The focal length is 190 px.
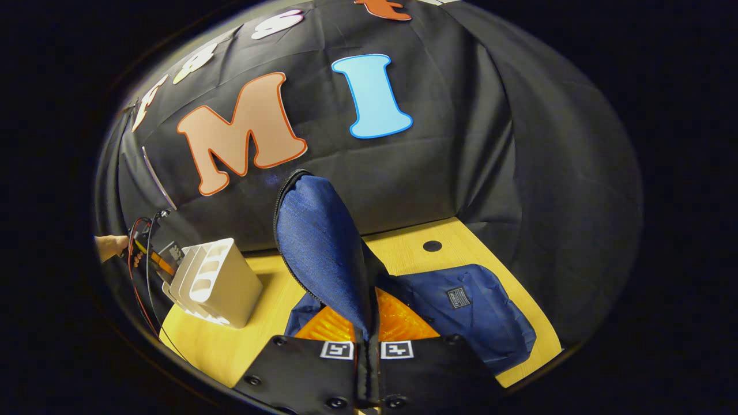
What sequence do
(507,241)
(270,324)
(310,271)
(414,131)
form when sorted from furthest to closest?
(507,241) → (414,131) → (270,324) → (310,271)

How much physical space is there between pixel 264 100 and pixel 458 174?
68.6cm

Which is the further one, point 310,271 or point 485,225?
point 485,225

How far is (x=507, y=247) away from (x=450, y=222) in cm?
33.3

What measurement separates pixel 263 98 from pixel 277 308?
0.672m

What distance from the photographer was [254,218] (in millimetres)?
565

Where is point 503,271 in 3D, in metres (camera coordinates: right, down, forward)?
(0.368, 0.137, 0.389)

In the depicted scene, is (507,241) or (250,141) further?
(507,241)

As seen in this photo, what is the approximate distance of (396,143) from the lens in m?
0.511

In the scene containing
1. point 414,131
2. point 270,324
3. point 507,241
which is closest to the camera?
point 270,324

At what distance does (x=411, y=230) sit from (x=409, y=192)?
0.526ft

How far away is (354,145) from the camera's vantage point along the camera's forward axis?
1.623 ft

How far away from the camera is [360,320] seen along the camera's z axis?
0.087 m

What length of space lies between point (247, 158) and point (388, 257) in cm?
53.7

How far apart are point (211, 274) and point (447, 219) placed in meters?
0.842

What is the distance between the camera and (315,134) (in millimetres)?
457

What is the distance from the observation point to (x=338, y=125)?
1.500 feet

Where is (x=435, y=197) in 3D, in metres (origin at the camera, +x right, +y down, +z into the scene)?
(0.253, -0.112, 0.628)

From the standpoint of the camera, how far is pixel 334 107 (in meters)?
0.427

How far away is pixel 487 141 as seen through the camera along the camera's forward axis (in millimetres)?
529

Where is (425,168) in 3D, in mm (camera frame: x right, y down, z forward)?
(200, -209, 564)

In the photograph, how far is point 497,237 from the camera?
26.11 inches
